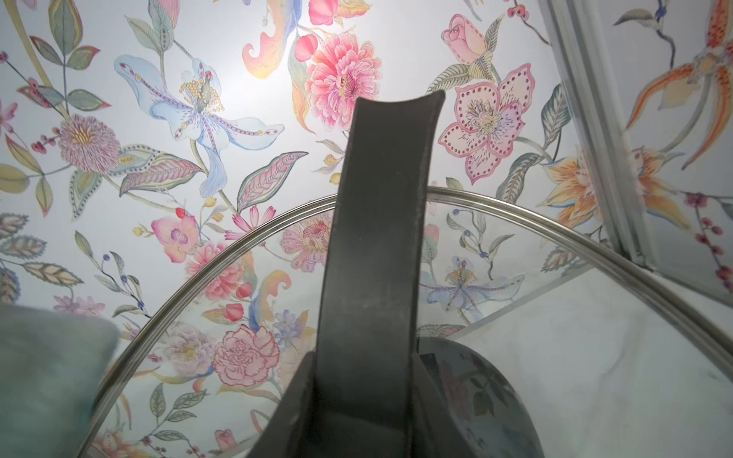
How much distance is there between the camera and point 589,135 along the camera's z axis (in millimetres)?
419

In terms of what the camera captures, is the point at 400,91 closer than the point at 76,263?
Yes

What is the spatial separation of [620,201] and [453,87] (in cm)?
34.0

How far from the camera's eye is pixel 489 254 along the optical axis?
19.76 inches

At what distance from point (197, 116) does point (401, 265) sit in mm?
473

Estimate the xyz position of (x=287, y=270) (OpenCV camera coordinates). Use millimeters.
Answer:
(-138, 92, 500)

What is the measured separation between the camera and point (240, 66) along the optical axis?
40.4 centimetres

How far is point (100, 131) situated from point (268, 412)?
0.609 meters

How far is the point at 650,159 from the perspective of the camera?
37.6 centimetres

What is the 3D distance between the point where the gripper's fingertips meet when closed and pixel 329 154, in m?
0.386

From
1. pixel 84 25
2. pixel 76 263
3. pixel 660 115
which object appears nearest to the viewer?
pixel 660 115

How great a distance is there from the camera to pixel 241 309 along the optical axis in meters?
0.517

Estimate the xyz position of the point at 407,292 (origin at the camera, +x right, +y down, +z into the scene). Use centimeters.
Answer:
(1.5, 2.0, 7.6)

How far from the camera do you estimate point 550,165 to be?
0.450 meters

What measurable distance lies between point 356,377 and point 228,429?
2.363 ft

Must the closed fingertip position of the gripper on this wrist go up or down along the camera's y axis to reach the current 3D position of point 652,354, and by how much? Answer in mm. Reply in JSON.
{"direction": "down", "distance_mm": 106}

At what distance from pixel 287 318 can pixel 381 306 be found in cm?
50.3

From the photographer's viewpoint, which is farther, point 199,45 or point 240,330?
point 240,330

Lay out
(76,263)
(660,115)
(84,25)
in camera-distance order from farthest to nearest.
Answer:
(76,263) > (84,25) > (660,115)

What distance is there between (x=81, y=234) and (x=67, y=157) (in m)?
0.127

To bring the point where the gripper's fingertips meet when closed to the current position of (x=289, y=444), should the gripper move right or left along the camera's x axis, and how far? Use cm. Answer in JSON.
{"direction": "left", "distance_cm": 1.7}

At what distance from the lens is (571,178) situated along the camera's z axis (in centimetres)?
45.5

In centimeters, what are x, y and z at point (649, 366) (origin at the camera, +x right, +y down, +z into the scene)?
(35.3, 16.6, 31.0)

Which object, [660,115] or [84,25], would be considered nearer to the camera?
[660,115]

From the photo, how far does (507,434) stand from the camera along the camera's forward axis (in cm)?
25.9

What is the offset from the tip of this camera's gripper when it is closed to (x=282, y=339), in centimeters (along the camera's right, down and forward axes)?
(-15.9, 18.4, 44.3)

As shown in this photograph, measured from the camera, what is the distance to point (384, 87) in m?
0.416
